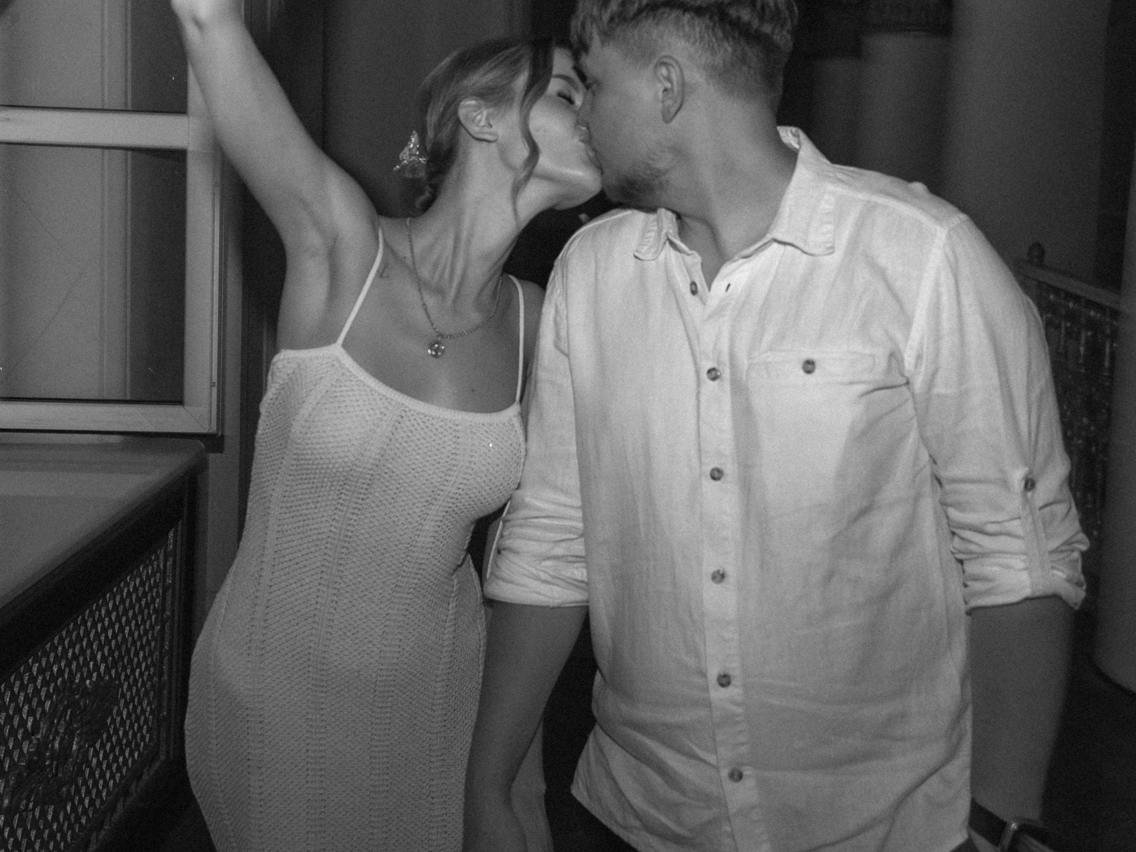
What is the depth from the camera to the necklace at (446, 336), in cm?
160.0
